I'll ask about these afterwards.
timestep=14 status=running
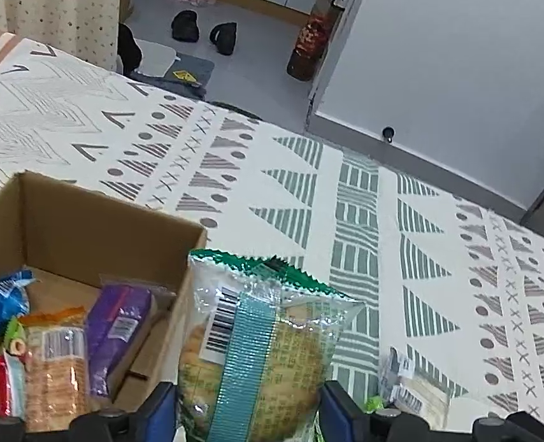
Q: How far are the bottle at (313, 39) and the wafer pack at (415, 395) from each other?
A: 172.5 cm
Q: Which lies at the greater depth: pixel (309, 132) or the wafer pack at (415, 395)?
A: Pixel (309, 132)
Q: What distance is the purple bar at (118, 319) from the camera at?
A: 31.2 cm
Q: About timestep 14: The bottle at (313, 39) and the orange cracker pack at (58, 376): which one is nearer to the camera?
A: The orange cracker pack
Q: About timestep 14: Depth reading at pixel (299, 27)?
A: 249.5 cm
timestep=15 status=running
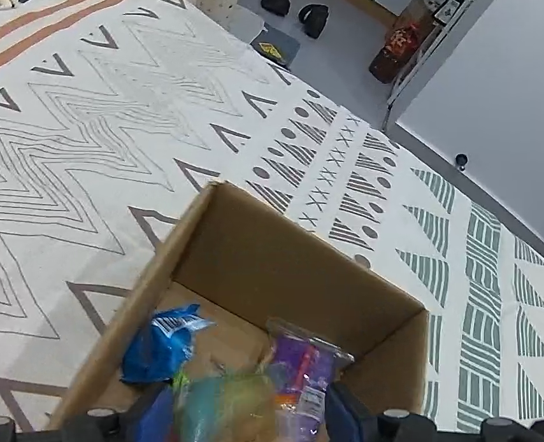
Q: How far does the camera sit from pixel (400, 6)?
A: 235.3 cm
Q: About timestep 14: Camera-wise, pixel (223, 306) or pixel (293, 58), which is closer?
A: Pixel (223, 306)
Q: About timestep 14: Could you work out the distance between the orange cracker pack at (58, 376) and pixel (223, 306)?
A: 16.0 cm
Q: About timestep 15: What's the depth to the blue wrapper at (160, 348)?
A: 24.9 cm
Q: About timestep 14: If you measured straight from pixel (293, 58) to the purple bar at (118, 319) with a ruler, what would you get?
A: 178.9 cm
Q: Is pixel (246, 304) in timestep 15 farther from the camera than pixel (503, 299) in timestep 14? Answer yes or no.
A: No
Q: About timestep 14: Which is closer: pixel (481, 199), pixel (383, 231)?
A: Pixel (383, 231)
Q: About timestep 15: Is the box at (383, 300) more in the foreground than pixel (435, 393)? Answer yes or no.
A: Yes
